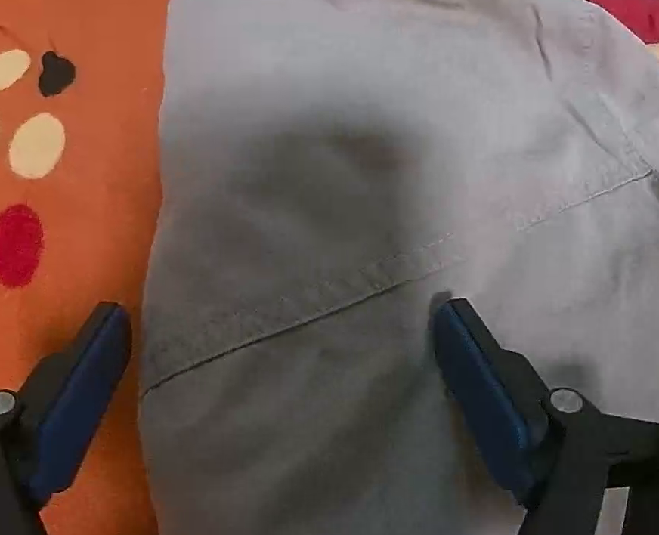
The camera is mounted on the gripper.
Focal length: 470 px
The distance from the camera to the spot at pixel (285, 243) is 11 centimeters.
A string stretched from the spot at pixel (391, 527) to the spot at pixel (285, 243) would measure 8 centimeters.
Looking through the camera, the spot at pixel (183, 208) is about 12 centimeters away.
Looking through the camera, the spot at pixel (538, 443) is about 7 centimeters away.
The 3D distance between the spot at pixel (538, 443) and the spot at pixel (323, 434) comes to 5 centimeters.
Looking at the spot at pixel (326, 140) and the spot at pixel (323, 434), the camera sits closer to the spot at pixel (323, 434).
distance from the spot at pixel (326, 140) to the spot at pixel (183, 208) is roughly 4 centimeters
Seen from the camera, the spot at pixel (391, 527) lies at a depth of 10 centimeters.
